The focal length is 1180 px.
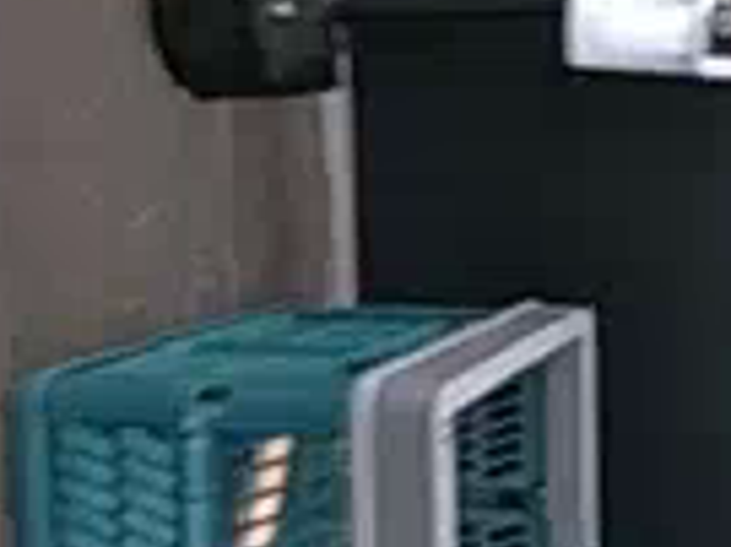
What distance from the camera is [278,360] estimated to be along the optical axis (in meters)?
0.434

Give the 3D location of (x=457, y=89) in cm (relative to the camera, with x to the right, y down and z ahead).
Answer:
(4.9, -9.6, 60.4)

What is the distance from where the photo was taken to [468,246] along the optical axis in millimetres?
609

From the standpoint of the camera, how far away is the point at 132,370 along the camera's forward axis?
1.397 feet

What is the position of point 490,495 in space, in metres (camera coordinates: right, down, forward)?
(0.059, 0.103, 0.548)

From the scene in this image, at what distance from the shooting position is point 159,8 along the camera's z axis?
0.477m

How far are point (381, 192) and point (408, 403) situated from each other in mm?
287

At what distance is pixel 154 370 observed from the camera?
424 millimetres

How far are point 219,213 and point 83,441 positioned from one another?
146mm

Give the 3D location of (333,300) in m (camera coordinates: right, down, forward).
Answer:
(-0.015, 0.014, 0.634)

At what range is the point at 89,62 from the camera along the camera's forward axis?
446 mm

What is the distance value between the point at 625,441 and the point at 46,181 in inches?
12.22

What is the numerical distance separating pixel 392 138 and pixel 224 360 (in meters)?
0.197

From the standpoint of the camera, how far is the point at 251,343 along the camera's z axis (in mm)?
479

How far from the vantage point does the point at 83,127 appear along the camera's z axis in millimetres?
445

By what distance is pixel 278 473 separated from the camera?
1.650ft

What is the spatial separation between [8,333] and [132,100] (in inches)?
4.29
